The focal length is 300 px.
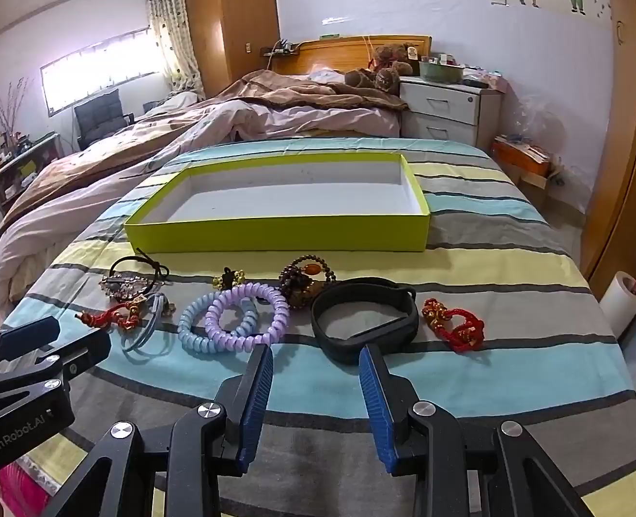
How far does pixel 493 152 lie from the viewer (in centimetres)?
121.4

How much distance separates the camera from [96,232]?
0.307 meters

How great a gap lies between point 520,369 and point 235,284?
0.643 feet

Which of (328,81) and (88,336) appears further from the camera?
(328,81)

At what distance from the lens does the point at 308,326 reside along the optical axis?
0.182 meters

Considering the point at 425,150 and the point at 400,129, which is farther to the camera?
the point at 400,129

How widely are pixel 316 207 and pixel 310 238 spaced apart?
0.072 meters

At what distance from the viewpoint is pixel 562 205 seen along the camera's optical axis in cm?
121.1

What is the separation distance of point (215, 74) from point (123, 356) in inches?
109.78

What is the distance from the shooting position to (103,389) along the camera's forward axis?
0.466ft

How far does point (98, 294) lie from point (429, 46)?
1.848 metres

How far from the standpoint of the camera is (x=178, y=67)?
2243 millimetres

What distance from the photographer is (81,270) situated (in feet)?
0.815

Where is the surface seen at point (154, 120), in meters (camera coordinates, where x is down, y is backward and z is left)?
(-0.963, -1.667, 1.105)

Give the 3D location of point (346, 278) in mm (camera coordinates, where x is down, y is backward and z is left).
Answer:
(14, -215, -20)

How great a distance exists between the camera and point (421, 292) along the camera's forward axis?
19.8cm

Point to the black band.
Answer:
(364, 317)

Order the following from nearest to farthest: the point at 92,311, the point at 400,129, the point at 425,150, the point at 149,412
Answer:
1. the point at 149,412
2. the point at 92,311
3. the point at 425,150
4. the point at 400,129
